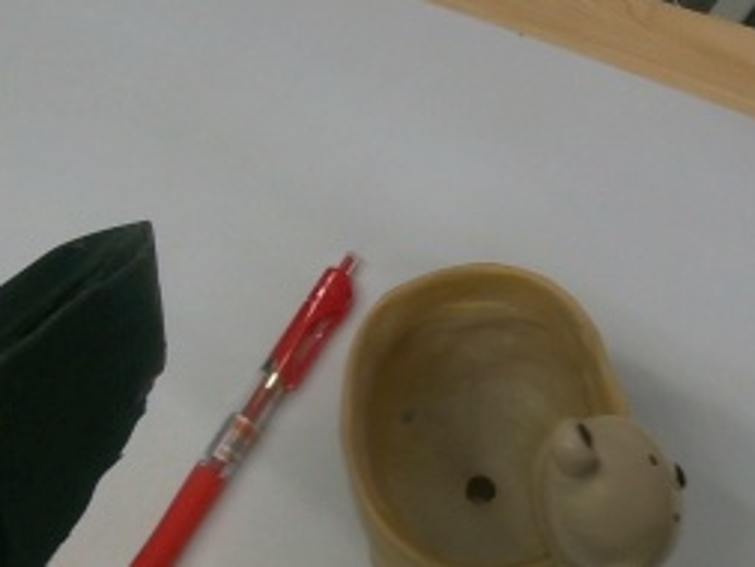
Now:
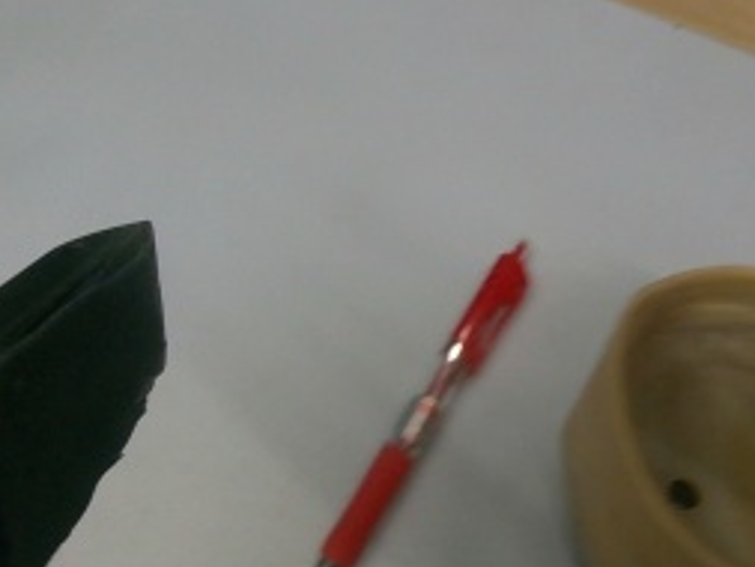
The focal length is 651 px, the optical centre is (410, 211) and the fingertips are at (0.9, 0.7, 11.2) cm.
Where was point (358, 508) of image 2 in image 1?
[167, 530]
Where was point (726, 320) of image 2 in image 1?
[489, 316]
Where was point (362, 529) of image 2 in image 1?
[170, 553]
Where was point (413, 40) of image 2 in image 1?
[268, 65]
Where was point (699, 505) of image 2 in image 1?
[495, 498]
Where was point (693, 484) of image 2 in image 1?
[491, 479]
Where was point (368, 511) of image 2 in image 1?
[172, 533]
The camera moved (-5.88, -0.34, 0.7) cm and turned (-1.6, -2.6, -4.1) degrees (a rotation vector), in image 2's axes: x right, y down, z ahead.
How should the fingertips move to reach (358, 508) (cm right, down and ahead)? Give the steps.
Match in image 1: (167, 530)
Lens distortion: small
With the camera's turn undone = (167, 530) rotated by (1.6, 2.6, 4.1) degrees = (182, 486)
Disparity in x = 182 − 358 = -176 px
Pixels from centre = 182 − 410 = -228 px
Depth = (focal length × move right − pixels from centre × move ahead) / disparity = (651 × (-5.88) − (-228) × 0.7) / (-176) = (-3827.88 − (-159.6)) / (-176) = -3668.28 / (-176) = 20.8 cm
Right of the camera = (x − centre x) × depth / focal length = (358 − 410) × 20.8 / 651 = -1.7 cm
Down from the camera = (y − centre y) × depth / focal length = (508 − 211) × 20.8 / 651 = 9.5 cm
From the fingertips = (right, down, depth) − fingertips = (-1.7, 9.5, 20.8) − (0.9, 0.7, 11.2) = (-2.6, 8.8, 9.6) cm
Would the fingertips close on that exact spot? no
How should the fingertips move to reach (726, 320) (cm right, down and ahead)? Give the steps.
Match in image 1: (489, 316)
Lens distortion: small
With the camera's turn undone = (489, 316) rotated by (1.6, 2.6, 4.1) degrees = (512, 304)
Disparity in x = 512 − 726 = -214 px
Pixels from centre = 512 − 410 = 102 px
Depth = (focal length × move right − pixels from centre × move ahead) / disparity = (651 × (-5.88) − 102 × 0.7) / (-214) = (-3827.88 − 71.4) / (-214) = -3899.28 / (-214) = 18.2 cm
Right of the camera = (x − centre x) × depth / focal length = (726 − 410) × 18.2 / 651 = 8.8 cm
Down from the camera = (y − centre y) × depth / focal length = (320 − 211) × 18.2 / 651 = 3.0 cm
From the fingertips = (right, down, depth) − fingertips = (8.8, 3.0, 18.2) − (0.9, 0.7, 11.2) = (7.9, 2.3, 7.0) cm
Would the fingertips close on that exact spot? no
